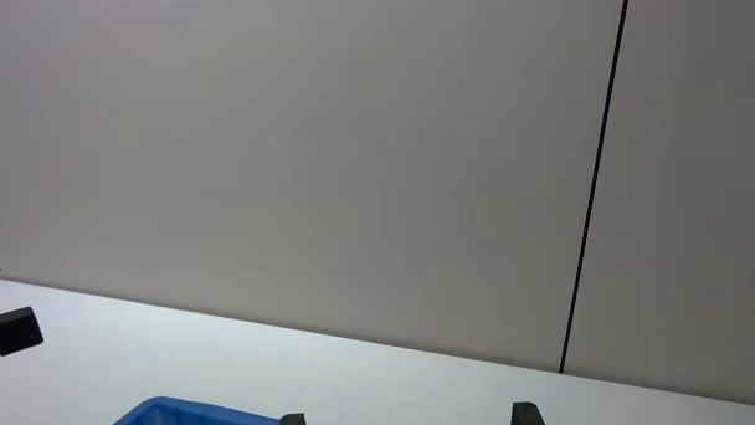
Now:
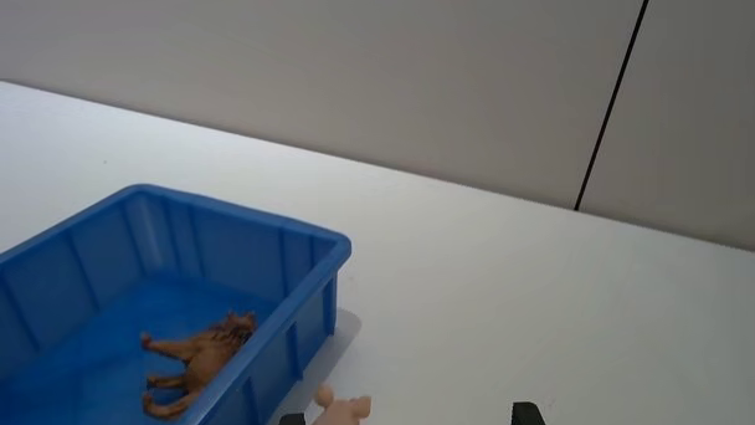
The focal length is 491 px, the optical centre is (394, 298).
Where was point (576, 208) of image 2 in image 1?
[561, 370]
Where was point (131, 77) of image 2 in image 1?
[143, 274]
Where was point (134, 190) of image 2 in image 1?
[150, 404]
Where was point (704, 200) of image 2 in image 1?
[678, 357]
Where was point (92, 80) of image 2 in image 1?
[108, 277]
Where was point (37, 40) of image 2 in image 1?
[63, 248]
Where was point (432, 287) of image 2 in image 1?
out of view
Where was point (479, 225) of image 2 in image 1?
[473, 397]
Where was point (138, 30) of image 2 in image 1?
[153, 236]
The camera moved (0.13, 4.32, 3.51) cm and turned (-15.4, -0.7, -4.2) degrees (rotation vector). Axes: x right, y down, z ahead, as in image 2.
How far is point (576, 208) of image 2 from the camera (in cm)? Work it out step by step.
Match in image 1: (561, 370)
Lens distortion: small
Without the rotation = (561, 370) rotated by (15.4, 0.7, 4.2) degrees = (566, 250)
Shift in y = 250 - 208 = 42 px
Pixels from centre = 250 - 298 = -48 px
Depth = (focal length · move down - pixels from centre · move ahead) / shift = (491 · 4.32 - (-48) · 3.51) / 42 = (2121.12 - (-168.48)) / 42 = 2289.6 / 42 = 54.5 cm
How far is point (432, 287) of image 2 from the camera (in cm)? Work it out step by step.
Match in image 1: out of view, so can't triangulate
Depth ≈ 40.3 cm
